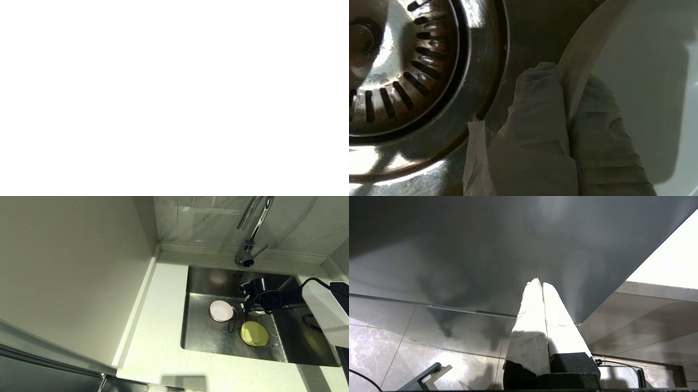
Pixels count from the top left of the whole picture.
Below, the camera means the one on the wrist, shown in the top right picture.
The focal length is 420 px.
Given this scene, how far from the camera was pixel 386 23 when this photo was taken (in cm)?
18.1

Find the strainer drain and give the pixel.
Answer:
[391, 33]

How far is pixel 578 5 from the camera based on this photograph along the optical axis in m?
0.217

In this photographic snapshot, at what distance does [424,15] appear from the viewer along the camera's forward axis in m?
0.187

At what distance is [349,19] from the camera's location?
0.580 feet
